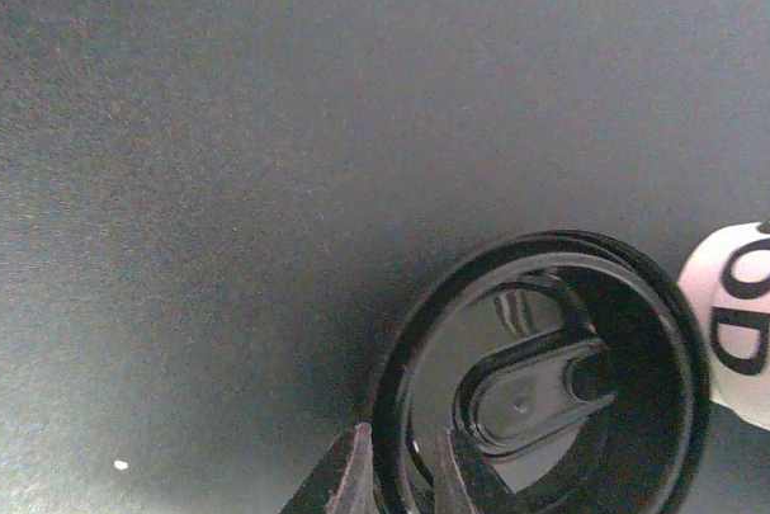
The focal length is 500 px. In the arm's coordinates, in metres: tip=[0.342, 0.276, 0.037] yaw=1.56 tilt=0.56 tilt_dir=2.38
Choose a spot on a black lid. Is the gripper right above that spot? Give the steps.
Black lid: at (547, 397)
Where the gripper would land: (383, 437)
Gap right in the picture ≈ 0.052 m
Gap up in the picture ≈ 0.000 m
Picture right, in the arm's axes = (cos(yaw), sin(yaw)) = (cos(1.56), sin(1.56)) = (0.011, 1.000)
Picture up, in the arm's axes = (-sin(yaw), cos(yaw)) = (-1.000, 0.011)
Move = gap right × picture right + gap up × picture up = 0.052 × (0.011, 1.000) + 0.000 × (-1.000, 0.011) = (0.001, 0.052) m
Target = tip + move = (0.342, 0.276) + (0.001, 0.052) = (0.343, 0.328) m
Length of the move = √(0.001² + 0.052²) = 0.052 m
Lined up (within 0.02 m)? 0.052 ≥ 0.02, so no
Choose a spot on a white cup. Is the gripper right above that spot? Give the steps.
White cup: at (750, 345)
Where the gripper would land: (383, 437)
Gap right in the picture ≈ 0.099 m
Gap up in the picture ≈ 0.014 m
Picture right, in the arm's axes = (cos(yaw), sin(yaw)) = (cos(1.56), sin(1.56)) = (0.011, 1.000)
Picture up, in the arm's axes = (-sin(yaw), cos(yaw)) = (-1.000, 0.011)
Move = gap right × picture right + gap up × picture up = 0.099 × (0.011, 1.000) + 0.014 × (-1.000, 0.011) = (-0.013, 0.099) m
Target = tip + move = (0.342, 0.276) + (-0.013, 0.099) = (0.329, 0.375) m
Length of the move = √((-0.013)² + 0.099²) = 0.100 m
Lined up (within 0.02 m)? 0.100 ≥ 0.02, so no
